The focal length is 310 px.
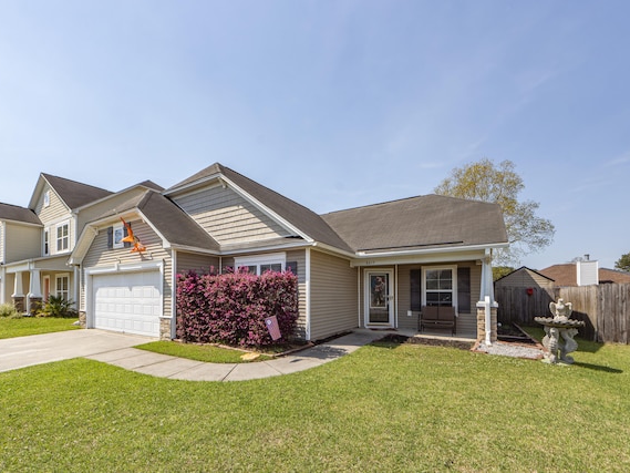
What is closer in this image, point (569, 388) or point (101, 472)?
point (101, 472)

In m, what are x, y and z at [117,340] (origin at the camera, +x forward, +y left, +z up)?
(9.38, 6.11, -3.22)

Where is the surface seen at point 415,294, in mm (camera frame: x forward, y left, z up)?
(11137, -3529, -2032)

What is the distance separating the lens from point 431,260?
9993mm

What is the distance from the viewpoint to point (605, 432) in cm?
394

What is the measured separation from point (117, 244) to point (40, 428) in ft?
27.6

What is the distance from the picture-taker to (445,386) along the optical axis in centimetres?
543

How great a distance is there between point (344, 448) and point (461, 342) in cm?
682

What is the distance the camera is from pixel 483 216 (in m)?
11.2

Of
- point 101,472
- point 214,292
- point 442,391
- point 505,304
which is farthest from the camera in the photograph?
point 505,304

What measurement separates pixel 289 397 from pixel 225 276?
4454mm

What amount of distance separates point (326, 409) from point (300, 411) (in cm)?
37

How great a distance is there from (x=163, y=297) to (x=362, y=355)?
6190 millimetres

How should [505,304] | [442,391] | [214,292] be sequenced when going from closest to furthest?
[442,391] → [214,292] → [505,304]

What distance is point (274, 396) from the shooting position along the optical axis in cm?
481

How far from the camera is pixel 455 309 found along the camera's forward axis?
1055 centimetres

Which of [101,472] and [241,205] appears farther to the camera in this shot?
[241,205]

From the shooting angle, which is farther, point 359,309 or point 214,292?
point 359,309

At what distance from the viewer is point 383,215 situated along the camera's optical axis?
1407 centimetres

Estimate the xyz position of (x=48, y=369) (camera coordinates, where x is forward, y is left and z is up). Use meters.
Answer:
(6.10, 5.43, -2.70)

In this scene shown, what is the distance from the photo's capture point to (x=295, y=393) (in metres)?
4.92

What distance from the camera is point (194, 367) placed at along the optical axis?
6397 mm

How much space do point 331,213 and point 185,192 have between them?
730cm
